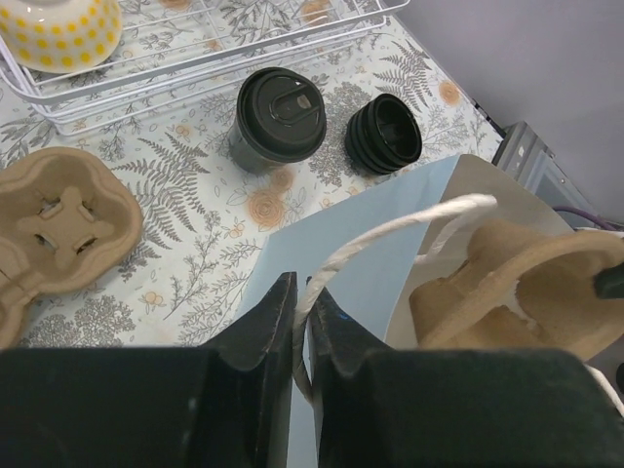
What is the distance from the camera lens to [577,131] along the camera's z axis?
2.016 feet

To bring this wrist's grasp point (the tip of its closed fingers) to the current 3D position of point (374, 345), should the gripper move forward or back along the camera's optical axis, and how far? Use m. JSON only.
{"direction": "back", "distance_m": 0.068}

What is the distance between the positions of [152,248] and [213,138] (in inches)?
5.38

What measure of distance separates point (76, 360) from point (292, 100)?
13.59 inches

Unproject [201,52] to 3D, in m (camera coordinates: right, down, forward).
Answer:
(-0.118, -0.212, 0.434)

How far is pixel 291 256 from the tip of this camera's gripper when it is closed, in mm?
186

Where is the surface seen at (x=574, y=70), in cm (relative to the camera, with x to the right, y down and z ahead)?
(38.6, -23.8, 53.9)

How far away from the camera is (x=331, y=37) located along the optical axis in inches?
20.07

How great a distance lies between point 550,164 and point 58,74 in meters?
0.741

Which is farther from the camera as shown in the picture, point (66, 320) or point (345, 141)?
point (345, 141)

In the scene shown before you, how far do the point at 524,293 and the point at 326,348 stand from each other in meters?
0.152

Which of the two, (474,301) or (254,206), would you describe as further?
(254,206)

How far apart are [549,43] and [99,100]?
0.582 metres

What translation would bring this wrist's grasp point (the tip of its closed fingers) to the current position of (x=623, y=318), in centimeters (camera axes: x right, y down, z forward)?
(14.2, 1.8, 1.7)

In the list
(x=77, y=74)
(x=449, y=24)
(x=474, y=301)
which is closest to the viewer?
(x=474, y=301)

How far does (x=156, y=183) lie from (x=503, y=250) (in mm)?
336

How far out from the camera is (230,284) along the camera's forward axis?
40.4cm

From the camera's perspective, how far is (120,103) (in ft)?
1.271

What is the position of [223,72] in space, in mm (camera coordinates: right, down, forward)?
(-93, -191, 441)

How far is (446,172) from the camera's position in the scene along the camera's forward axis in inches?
7.39

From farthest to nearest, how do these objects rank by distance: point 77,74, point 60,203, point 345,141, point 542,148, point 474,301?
point 542,148 > point 345,141 > point 77,74 > point 60,203 > point 474,301

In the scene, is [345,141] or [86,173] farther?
[345,141]

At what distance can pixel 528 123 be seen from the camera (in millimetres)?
651

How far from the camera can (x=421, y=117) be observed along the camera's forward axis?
1.834 ft

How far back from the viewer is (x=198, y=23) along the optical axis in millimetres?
438

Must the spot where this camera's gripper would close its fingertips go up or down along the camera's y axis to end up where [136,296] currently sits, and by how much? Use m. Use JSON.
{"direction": "down", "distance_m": 0.039}

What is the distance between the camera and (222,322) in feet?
1.293
